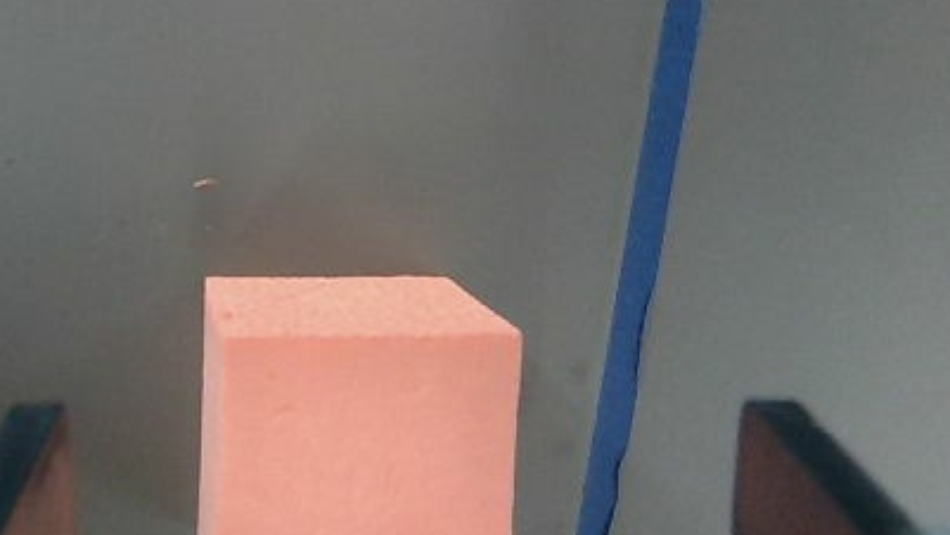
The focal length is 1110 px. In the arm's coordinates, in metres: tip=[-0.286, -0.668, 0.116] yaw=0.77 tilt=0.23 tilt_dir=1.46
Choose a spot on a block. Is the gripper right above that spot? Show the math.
Block: at (356, 396)
Spot straight below the gripper: (347, 367)
Error right in the picture: about 0.002 m
Error up in the picture: about -0.006 m
Picture right, in the arm's axes = (cos(yaw), sin(yaw)) = (cos(0.77), sin(0.77)) = (0.718, 0.696)
Picture up, in the arm's axes = (-sin(yaw), cos(yaw)) = (-0.696, 0.718)
Move = error right * picture right + error up * picture up = 0.002 * (0.718, 0.696) + (-0.006) * (-0.696, 0.718) = (0.006, -0.003) m
Target = tip + move = (-0.286, -0.668) + (0.006, -0.003) = (-0.280, -0.671) m
Length of the move = sqrt(0.006^2 + (-0.003)^2) = 0.007 m
Lined up (within 0.02 m)? 0.007 < 0.02, so yes
